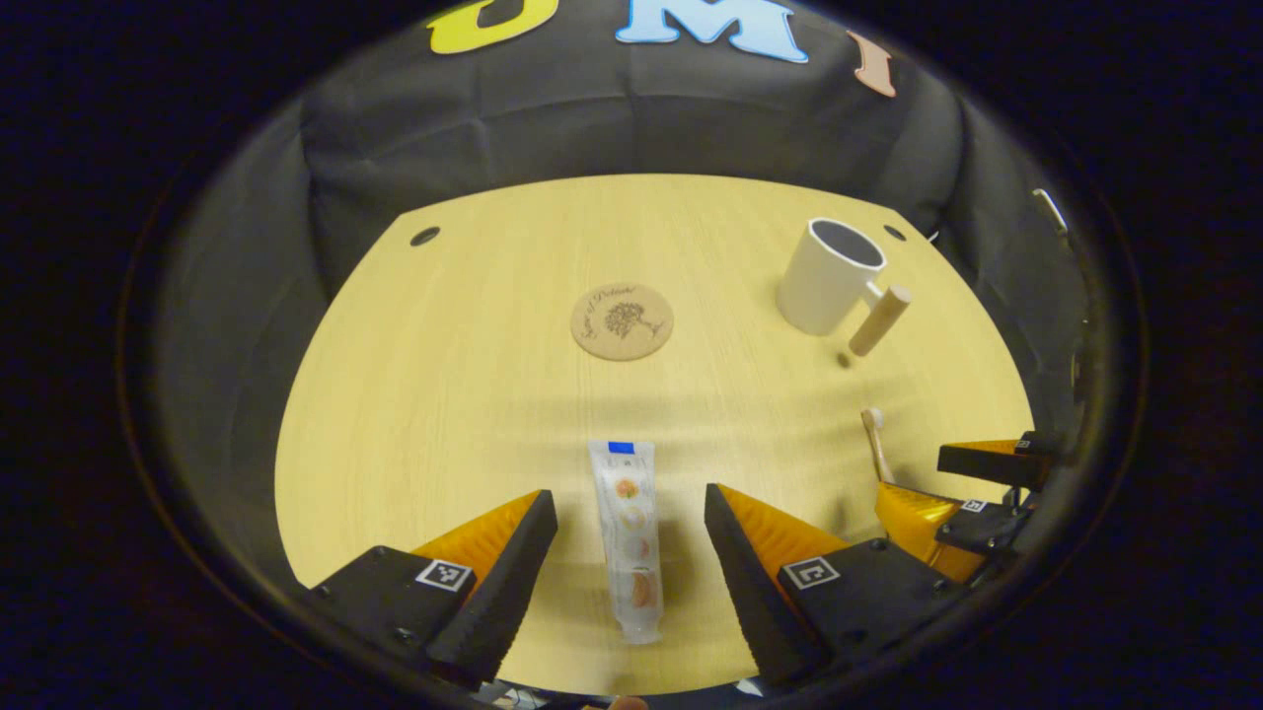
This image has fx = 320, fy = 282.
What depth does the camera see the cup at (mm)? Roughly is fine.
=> 202 millimeters, roughly.
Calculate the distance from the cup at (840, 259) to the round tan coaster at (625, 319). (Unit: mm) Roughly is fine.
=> Around 201 millimeters.
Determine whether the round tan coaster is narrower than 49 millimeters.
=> no
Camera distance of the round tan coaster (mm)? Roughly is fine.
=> It's roughly 288 millimeters from the lens.
